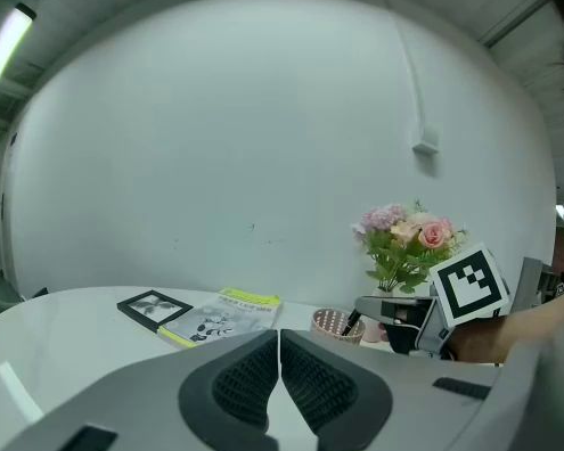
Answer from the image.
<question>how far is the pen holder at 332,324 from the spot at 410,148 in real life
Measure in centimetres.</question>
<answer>60.1 cm</answer>
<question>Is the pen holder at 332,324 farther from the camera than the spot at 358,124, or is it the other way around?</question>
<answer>the spot at 358,124</answer>
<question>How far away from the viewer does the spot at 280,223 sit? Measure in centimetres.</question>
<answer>50.1 cm</answer>
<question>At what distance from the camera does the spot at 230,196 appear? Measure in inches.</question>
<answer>19.8 in</answer>
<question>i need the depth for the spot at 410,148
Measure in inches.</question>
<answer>19.3 in</answer>
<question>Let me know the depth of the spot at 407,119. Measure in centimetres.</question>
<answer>49.0 cm</answer>
